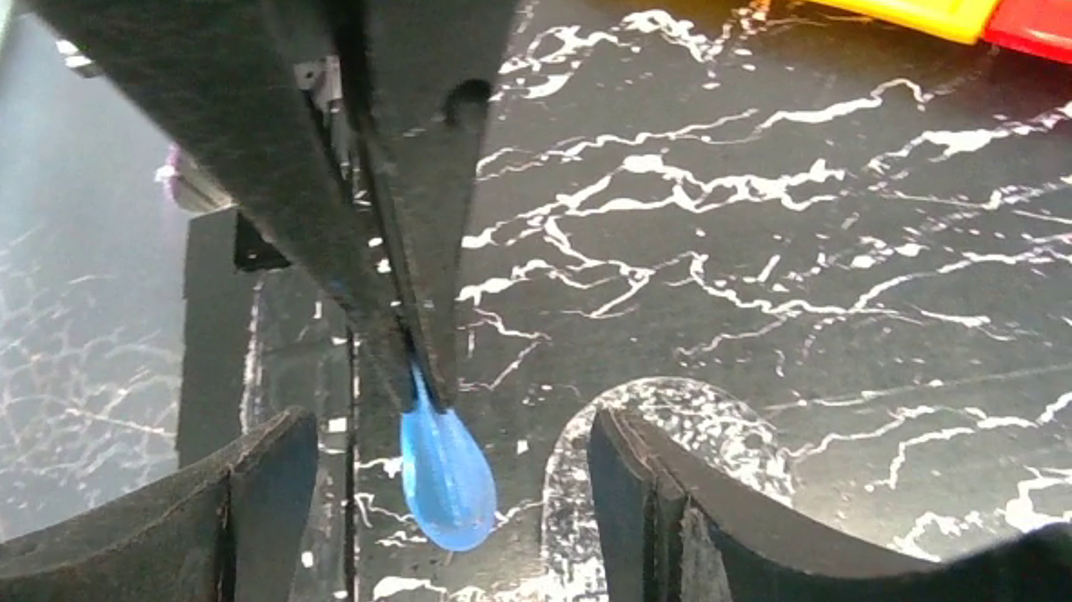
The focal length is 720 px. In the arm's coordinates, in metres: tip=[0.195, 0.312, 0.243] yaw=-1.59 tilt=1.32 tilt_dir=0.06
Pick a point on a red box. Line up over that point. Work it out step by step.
Red box: pixel (1032, 15)
Going straight down, the gripper lands at: (465, 431)
Offset right in the picture ≈ 0.228 m
Offset up in the picture ≈ 0.226 m
Picture right, in the arm's axes = (cos(yaw), sin(yaw)) = (cos(-1.59), sin(-1.59)) = (-0.019, -1.000)
Picture up, in the arm's axes = (-sin(yaw), cos(yaw)) = (1.000, -0.019)
Move = offset right · picture right + offset up · picture up = 0.228 · (-0.019, -1.000) + 0.226 · (1.000, -0.019) = (0.222, -0.232) m
Goal = tip + move = (0.195, 0.312) + (0.222, -0.232) = (0.417, 0.080) m
Distance to move = √(0.222² + (-0.232)²) = 0.321 m
Already lined up (within 0.02 m)? 0.321 ≥ 0.02, so no
